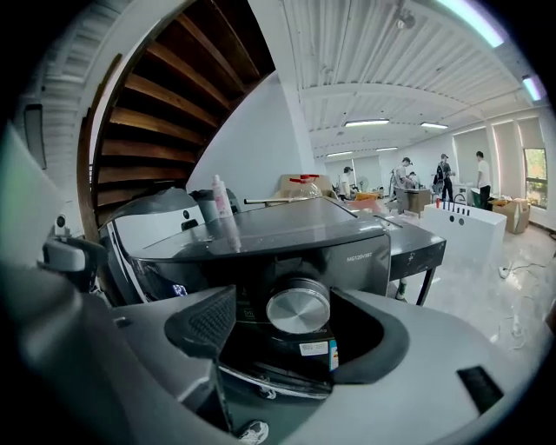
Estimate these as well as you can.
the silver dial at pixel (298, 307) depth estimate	11.1 cm.
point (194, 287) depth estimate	15.4 cm.
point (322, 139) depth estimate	395.6 cm.
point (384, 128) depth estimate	300.3 cm.
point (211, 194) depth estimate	116.1 cm.
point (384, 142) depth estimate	384.5 cm.
